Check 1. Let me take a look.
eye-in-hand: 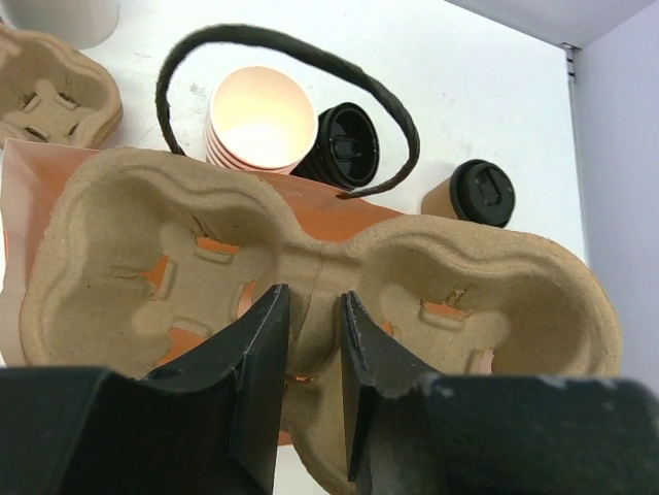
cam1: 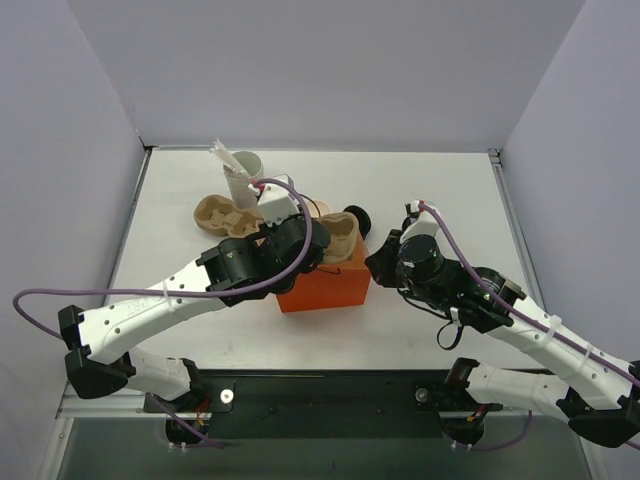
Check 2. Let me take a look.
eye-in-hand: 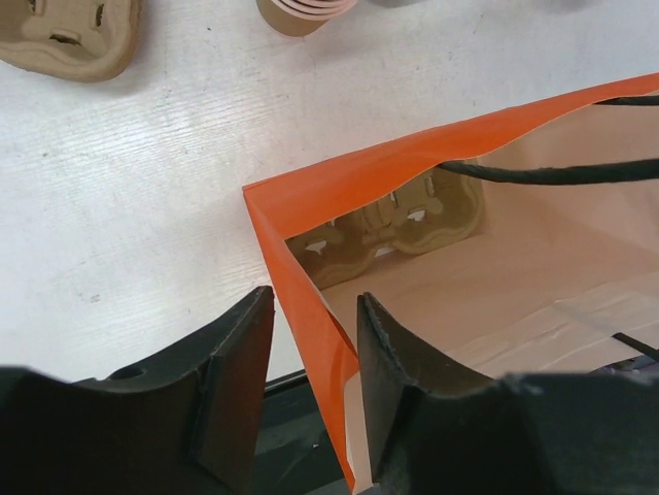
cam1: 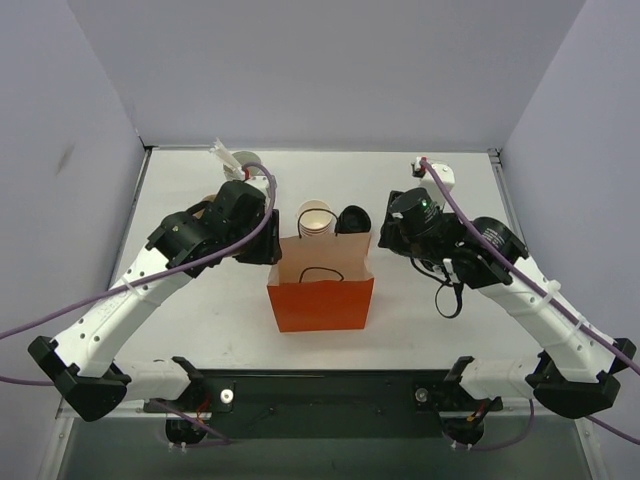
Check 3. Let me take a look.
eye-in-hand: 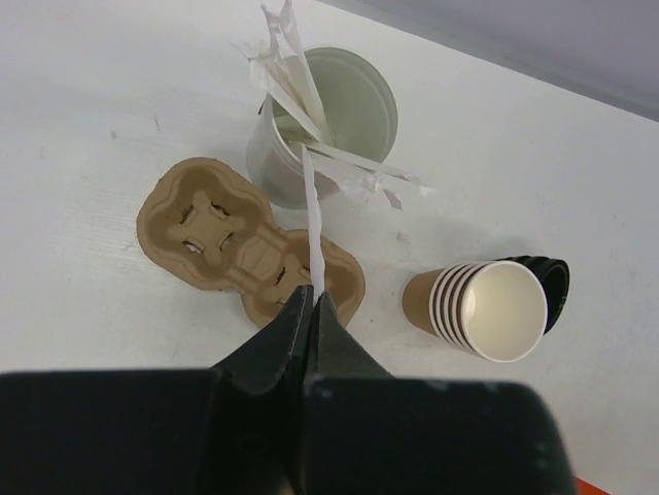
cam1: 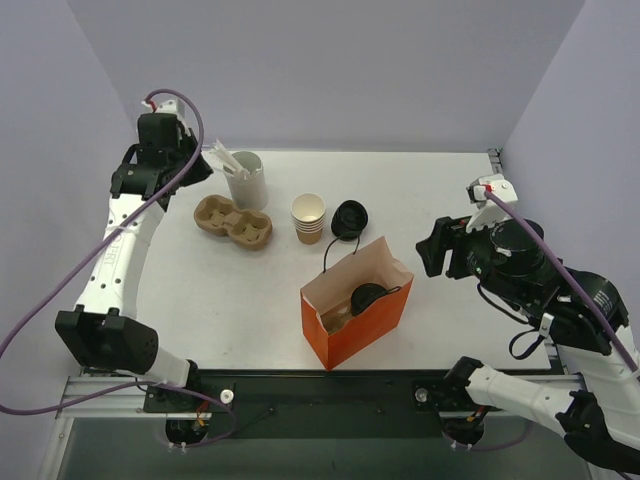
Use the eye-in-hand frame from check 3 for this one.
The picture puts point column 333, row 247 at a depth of 39.2 cm.
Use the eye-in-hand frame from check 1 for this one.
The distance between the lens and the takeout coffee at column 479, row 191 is 45.0 cm.
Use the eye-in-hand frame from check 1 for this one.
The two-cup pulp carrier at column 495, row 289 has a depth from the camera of 15.0 cm.
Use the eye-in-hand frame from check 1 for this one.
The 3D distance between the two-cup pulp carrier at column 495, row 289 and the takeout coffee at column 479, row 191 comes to 32.8 cm.
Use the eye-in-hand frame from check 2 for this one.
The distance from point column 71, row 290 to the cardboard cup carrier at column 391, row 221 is 30.7 cm.
